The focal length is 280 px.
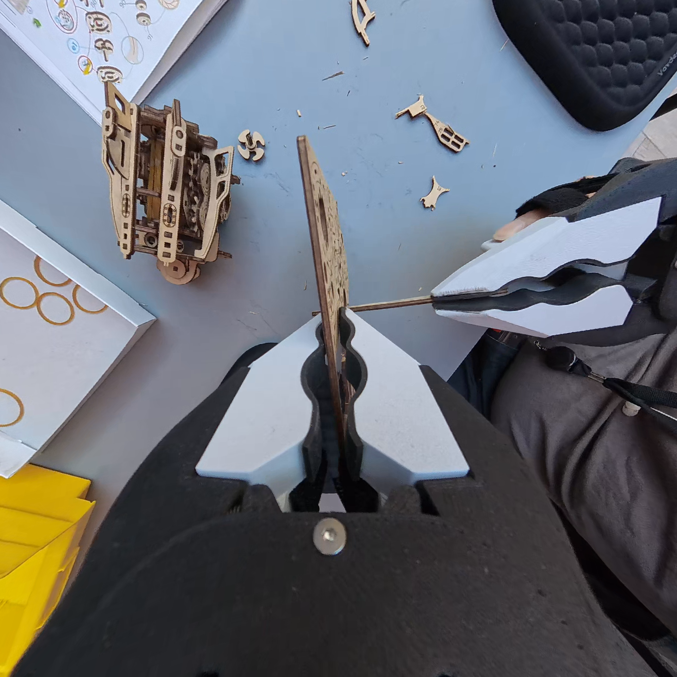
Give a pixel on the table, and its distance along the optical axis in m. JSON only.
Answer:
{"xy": [384, 84], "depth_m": 0.234}

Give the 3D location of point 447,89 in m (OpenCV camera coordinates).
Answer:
(0.092, -0.211, 0.241)

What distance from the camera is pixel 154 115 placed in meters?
0.158

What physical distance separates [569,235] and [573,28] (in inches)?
9.15

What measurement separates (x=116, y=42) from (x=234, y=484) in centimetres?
30.4

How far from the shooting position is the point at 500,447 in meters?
0.069

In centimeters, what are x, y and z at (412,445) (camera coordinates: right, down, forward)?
(1.8, 2.6, 7.0)

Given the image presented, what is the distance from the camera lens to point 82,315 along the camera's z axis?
0.249 m

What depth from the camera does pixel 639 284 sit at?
148 millimetres

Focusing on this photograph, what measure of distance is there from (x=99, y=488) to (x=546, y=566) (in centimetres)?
39.5

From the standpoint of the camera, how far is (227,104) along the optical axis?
224mm

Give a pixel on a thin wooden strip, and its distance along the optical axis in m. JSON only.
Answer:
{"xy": [388, 304], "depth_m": 0.179}

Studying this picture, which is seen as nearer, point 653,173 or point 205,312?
point 653,173

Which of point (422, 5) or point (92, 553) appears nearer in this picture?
point (92, 553)

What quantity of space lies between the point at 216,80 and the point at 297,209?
0.351 feet

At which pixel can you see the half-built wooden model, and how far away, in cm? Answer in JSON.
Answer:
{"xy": [167, 190], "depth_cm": 16.8}

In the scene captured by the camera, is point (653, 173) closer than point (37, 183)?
Yes

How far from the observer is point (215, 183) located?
189mm

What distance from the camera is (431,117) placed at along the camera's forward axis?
24.3cm

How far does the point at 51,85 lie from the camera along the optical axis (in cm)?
20.6

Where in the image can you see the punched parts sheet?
[324, 235]
